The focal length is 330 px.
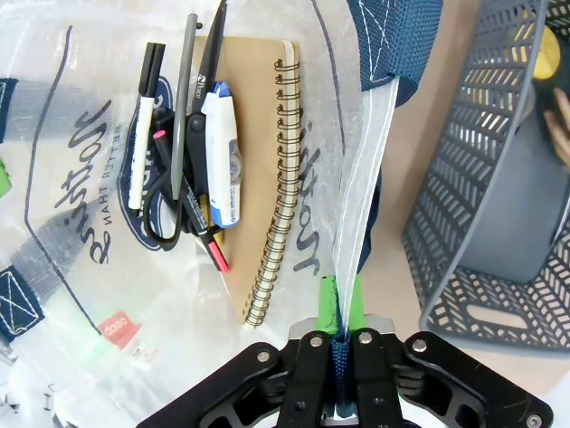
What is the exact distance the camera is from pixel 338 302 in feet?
0.377

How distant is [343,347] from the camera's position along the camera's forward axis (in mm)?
102

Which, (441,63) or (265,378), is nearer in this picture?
(265,378)

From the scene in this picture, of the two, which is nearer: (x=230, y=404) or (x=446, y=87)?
(x=230, y=404)

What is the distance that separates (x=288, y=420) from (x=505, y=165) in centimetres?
31.2

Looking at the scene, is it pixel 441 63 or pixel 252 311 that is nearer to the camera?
pixel 252 311

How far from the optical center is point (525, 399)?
6.0 cm

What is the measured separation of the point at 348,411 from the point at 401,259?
25.5cm

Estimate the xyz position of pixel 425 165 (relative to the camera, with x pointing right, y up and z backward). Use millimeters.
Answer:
(132, 47, -290)

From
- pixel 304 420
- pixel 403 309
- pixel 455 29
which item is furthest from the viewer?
pixel 403 309

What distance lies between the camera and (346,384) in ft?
0.318

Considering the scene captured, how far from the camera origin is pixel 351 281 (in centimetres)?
11.0

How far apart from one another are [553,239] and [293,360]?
1.150 ft

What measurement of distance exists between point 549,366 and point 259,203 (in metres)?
0.549

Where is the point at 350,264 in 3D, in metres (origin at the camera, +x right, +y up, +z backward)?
(0.022, -0.017, -0.109)

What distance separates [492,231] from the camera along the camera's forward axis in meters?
0.295

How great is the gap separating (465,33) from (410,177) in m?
0.154

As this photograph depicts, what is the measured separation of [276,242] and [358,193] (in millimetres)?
68

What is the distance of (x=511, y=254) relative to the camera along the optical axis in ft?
0.976

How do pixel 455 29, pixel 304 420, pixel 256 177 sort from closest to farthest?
pixel 304 420 < pixel 256 177 < pixel 455 29

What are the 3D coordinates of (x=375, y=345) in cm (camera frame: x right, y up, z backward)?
(2.8, -4.0, -9.3)

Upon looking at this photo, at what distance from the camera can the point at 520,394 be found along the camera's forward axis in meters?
0.062

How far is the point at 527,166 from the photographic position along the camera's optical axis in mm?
266
